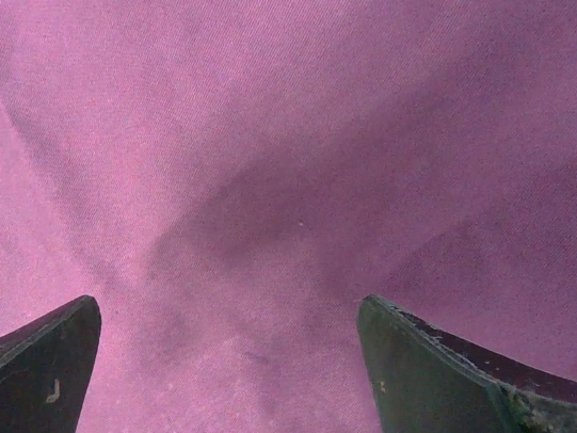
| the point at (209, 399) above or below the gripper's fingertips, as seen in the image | below |
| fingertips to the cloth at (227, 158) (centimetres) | 5.1 |
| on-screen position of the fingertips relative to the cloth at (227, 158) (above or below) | below |
